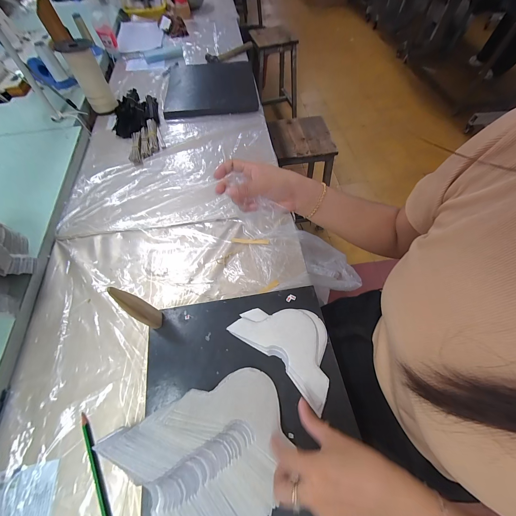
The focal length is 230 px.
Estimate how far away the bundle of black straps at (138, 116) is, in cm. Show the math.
Edges: (131, 89), (131, 138)
Actual size parallel to the image plane ≈ 14.7 cm
Size in the image = 138 − 89 = 49 px
Depth = focal length × actual size ÷ size in the image = 230 × 14.7 ÷ 49 = 69.0 cm
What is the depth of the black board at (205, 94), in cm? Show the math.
Edges: (163, 102), (258, 94)
Actual size parallel to the image plane ≈ 32.6 cm
Size in the image = √((258 − 163)² + (102 − 94)²) = 95 px
Depth = focal length × actual size ÷ size in the image = 230 × 32.6 ÷ 95 = 78.9 cm
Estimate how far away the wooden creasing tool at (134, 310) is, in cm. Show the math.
Edges: (107, 288), (162, 324)
Actual size parallel to the image plane ≈ 9.8 cm
Size in the image = √((162 − 107)² + (324 − 288)²) = 66 px
Depth = focal length × actual size ÷ size in the image = 230 × 9.8 ÷ 66 = 34.2 cm
